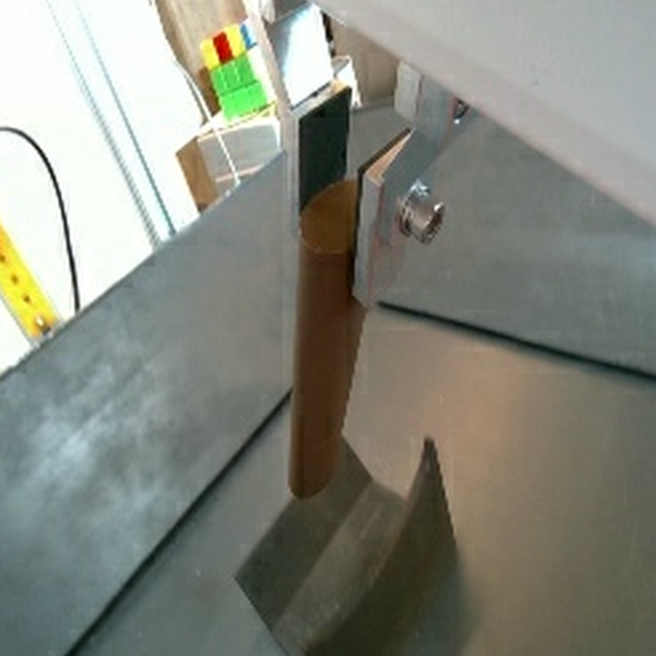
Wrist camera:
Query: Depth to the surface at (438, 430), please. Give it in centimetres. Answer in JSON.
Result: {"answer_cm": 37}
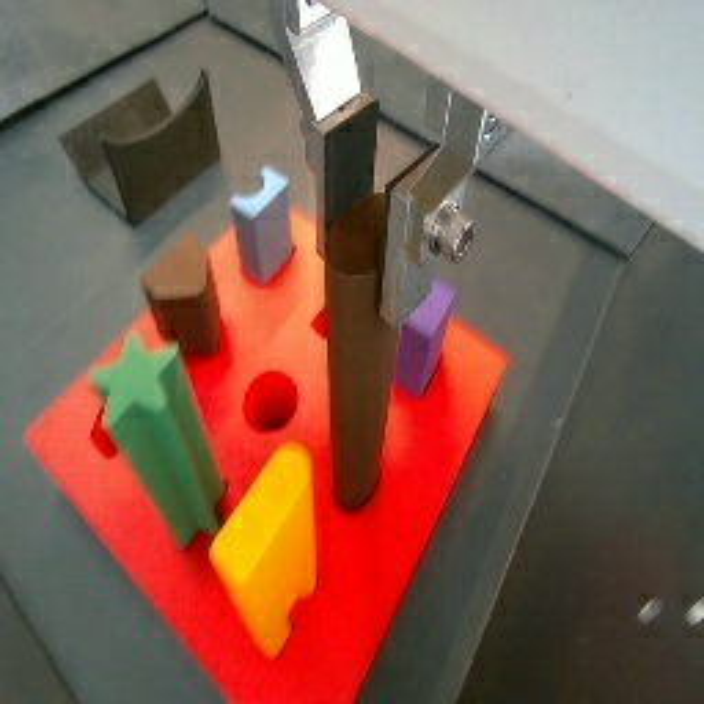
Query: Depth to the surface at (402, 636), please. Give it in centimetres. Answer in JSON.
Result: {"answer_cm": 27}
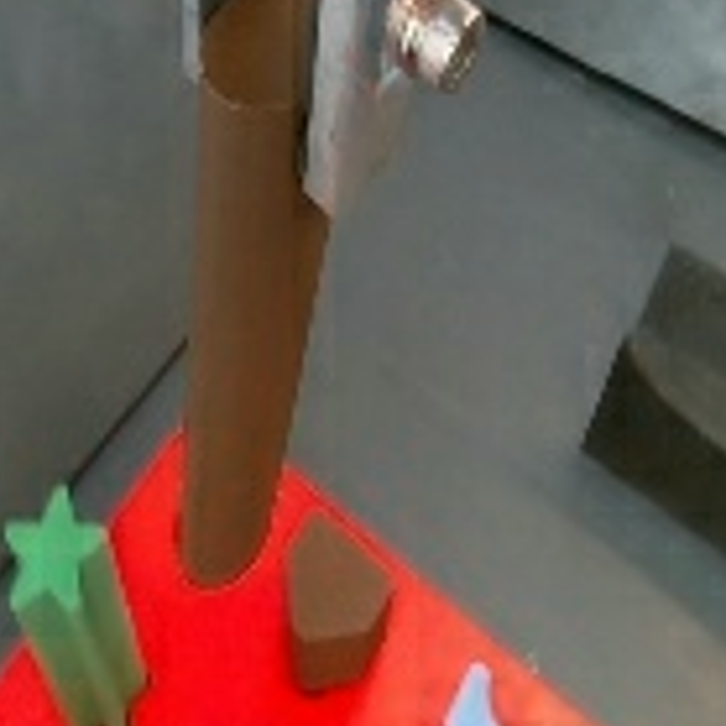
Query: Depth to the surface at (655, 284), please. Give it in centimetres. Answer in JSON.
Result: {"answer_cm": 51}
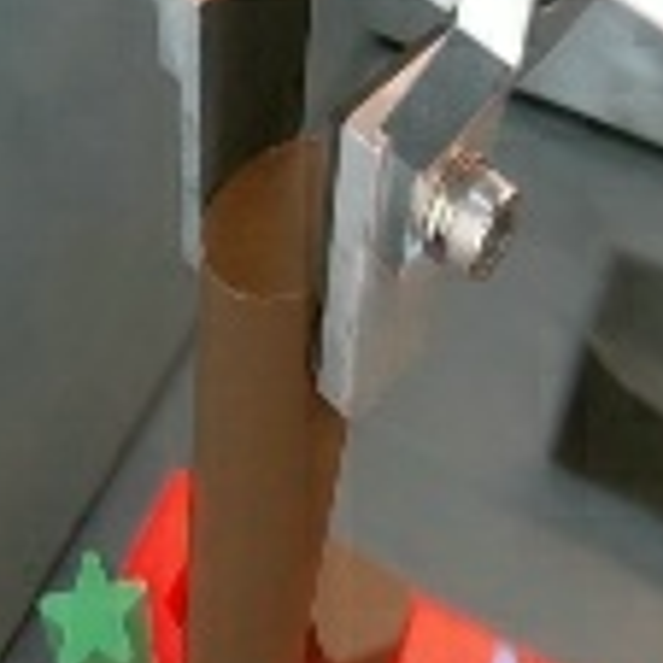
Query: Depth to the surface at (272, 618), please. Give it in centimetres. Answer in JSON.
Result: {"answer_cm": 18}
